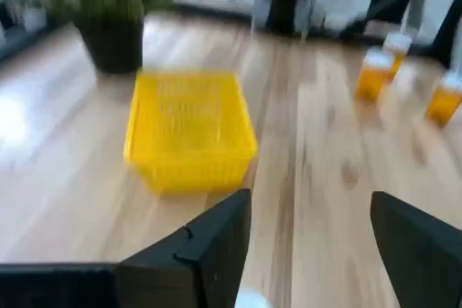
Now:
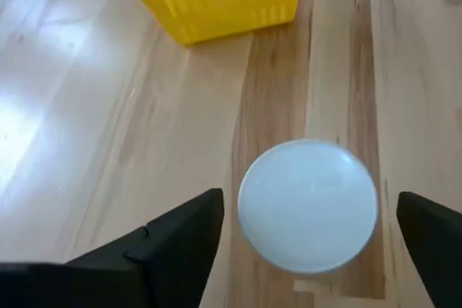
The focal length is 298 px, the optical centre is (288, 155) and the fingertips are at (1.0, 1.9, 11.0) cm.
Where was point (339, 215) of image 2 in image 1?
out of view
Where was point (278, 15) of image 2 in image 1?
[230, 180]
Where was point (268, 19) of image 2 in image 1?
[222, 182]
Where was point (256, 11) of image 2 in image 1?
[215, 176]
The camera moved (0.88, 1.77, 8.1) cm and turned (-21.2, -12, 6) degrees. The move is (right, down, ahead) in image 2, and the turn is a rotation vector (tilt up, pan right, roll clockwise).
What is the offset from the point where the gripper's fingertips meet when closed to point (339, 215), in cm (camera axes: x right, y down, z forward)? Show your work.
Match in image 1: out of view, so can't triangulate
Depth: about 9.4 cm
Right of the camera = (x - centre x) * depth / focal length = (339 - 288) * 9.4 / 298 = 1.6 cm
Down from the camera = (y - centre y) * depth / focal length = (215 - 155) * 9.4 / 298 = 1.9 cm
Offset = (right, down, depth) - fingertips = (1.6, 1.9, 9.4) - (1.0, 1.9, 11.0) = (0.6, 0.0, -1.6) cm
If I closed now, would that point be between the fingertips? yes
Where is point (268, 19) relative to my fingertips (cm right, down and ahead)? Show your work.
Match in image 1: (222, 182)
Lens distortion: small
Without the rotation = (222, 182) rotated by (21.2, 12, -6) degrees = (282, 74)
Shift in y = 74 - 19 = 55 px
Pixels from centre = 74 - 155 = -81 px
Depth = (focal length * move down - pixels from centre * move ahead) / shift = (298 * 1.77 - (-81) * 8.1) / 55 = (527.46 - (-656.1)) / 55 = 1183.56 / 55 = 21.5 cm
Right of the camera = (x - centre x) * depth / focal length = (268 - 288) * 21.5 / 298 = -1.4 cm
Down from the camera = (y - centre y) * depth / focal length = (19 - 155) * 21.5 / 298 = -9.8 cm
Offset = (right, down, depth) - fingertips = (-1.4, -9.8, 21.5) - (1.0, 1.9, 11.0) = (-2.4, -11.7, 10.5) cm
If I closed now, would that point be between the fingertips? no
